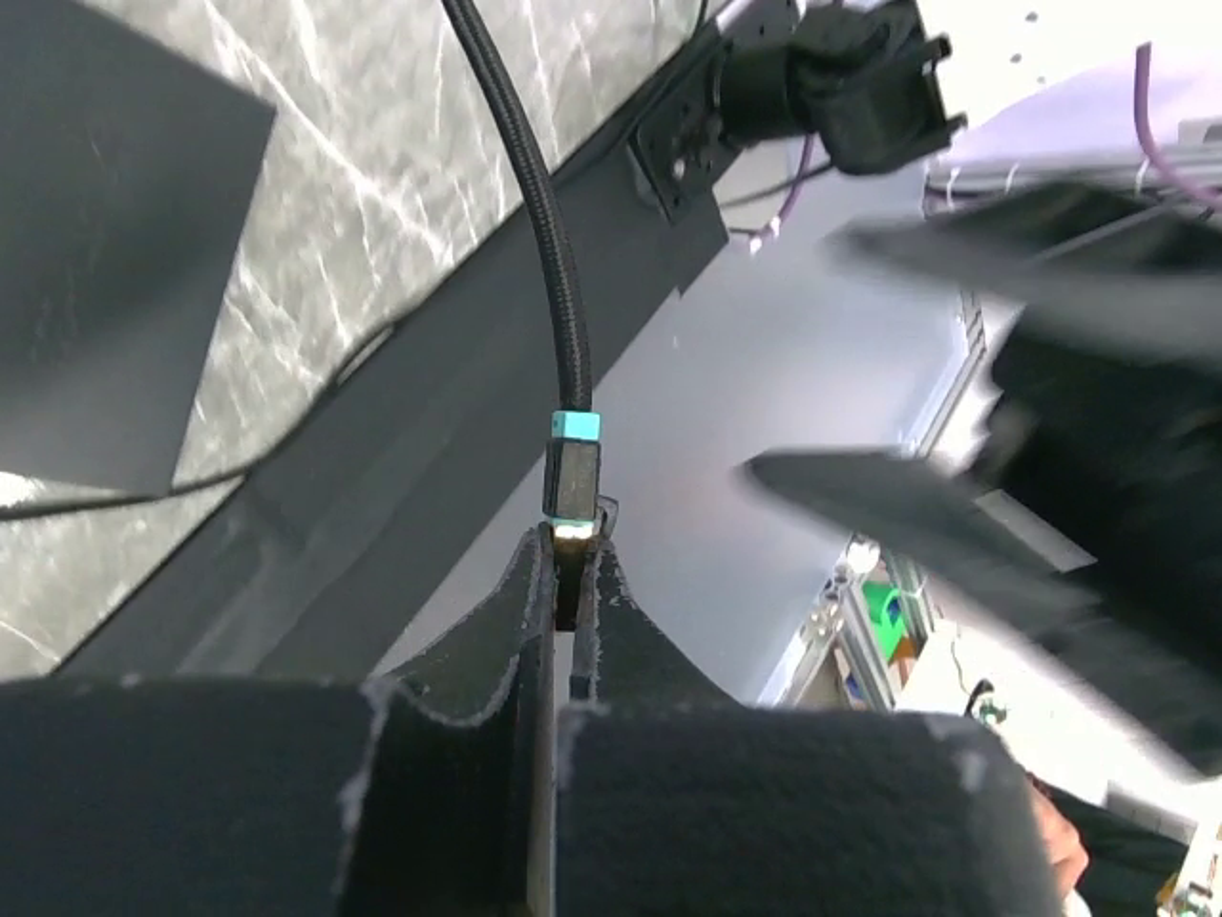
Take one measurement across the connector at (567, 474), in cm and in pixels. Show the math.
Real size ≈ 1.0 cm
Opposite edges: (544, 474), (597, 476)
Size in pixels = √((597 − 544)² + (476 − 474)²) = 53 px
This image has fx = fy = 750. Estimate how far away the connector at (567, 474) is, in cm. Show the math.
Distance = focal length × real size ÷ size in pixels = 750 × 1.0 ÷ 53 = 14.2 cm
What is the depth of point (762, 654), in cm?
69.5
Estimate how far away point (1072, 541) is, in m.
0.191
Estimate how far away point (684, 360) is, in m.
0.530
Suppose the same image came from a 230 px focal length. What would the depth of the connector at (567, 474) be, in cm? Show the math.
Distance = focal length × real size ÷ size in pixels = 230 × 1.0 ÷ 53 = 4.3 cm
